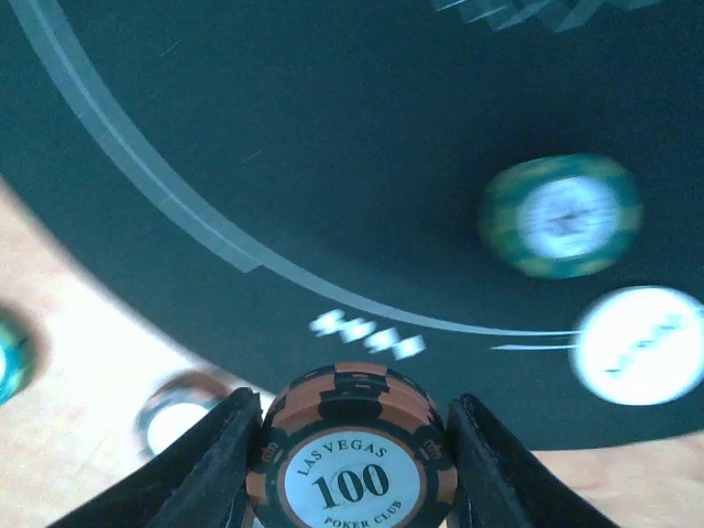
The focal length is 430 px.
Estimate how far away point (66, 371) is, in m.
0.178
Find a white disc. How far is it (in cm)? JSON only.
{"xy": [636, 354], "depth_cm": 16.4}
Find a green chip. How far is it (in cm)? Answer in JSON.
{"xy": [561, 217], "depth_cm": 13.9}
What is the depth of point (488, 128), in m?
0.155
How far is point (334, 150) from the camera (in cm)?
15.8
